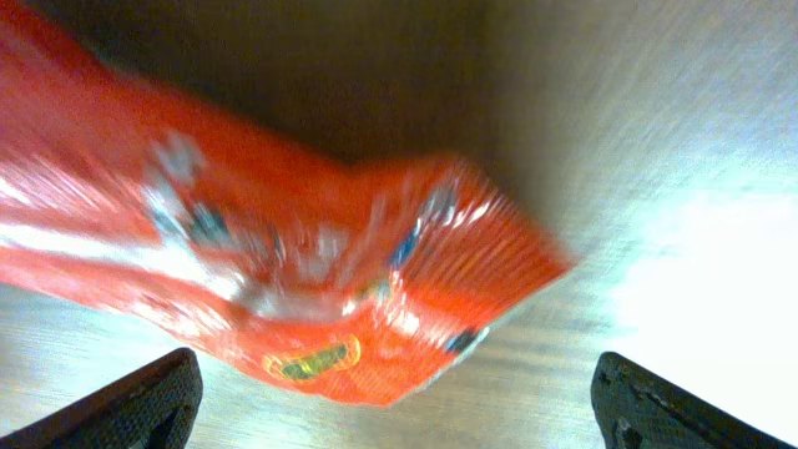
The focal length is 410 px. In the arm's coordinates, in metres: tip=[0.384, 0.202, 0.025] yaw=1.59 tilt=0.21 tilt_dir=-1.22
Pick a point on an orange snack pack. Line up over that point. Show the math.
Orange snack pack: at (331, 272)
Where the gripper would land: (403, 337)
Offset right in the picture: about -0.019 m
Offset up in the picture: about 0.018 m
Picture right, in the arm's axes = (cos(yaw), sin(yaw)) = (cos(1.59), sin(1.59)) = (-0.019, 1.000)
Picture up, in the arm's axes = (-sin(yaw), cos(yaw)) = (-1.000, -0.019)
Move = offset right * picture right + offset up * picture up = -0.019 * (-0.019, 1.000) + 0.018 * (-1.000, -0.019) = (-0.018, -0.019) m
Goal = tip + move = (0.384, 0.202) + (-0.018, -0.019) = (0.366, 0.183) m
Distance to move = sqrt((-0.018)^2 + (-0.019)^2) = 0.026 m
Lined up before the move (within 0.02 m)? 0.026 >= 0.02, so no
